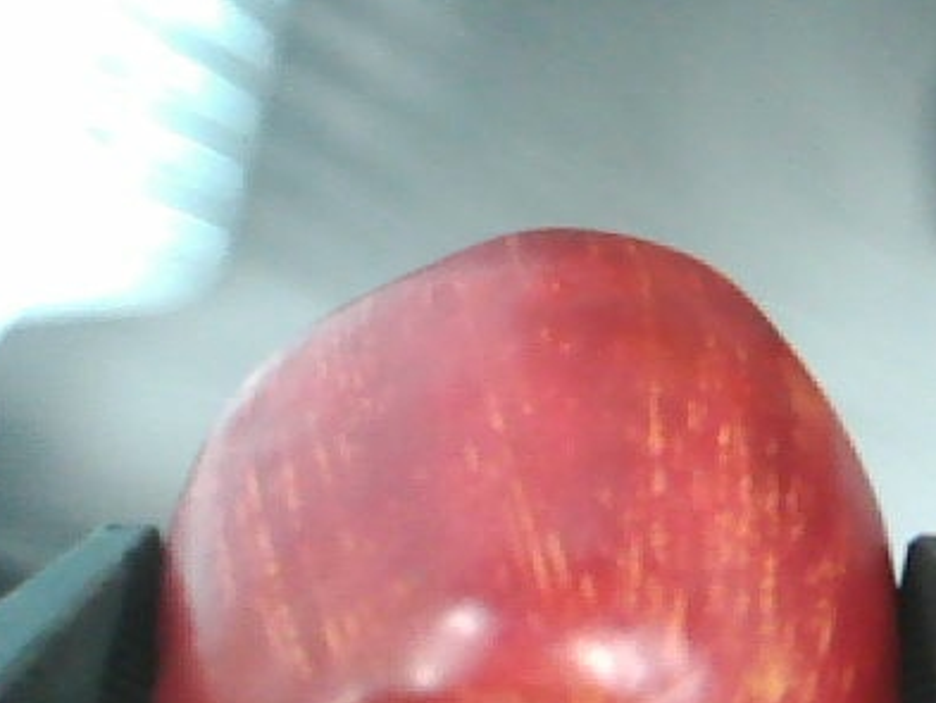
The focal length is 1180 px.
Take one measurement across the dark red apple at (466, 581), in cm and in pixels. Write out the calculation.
Physical size ≈ 6.5 cm
Edges: (167, 581), (891, 581)
Apparent size = 891 − 167 = 724 px
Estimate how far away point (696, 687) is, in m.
0.09
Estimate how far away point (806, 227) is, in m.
0.31
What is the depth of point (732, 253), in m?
0.31
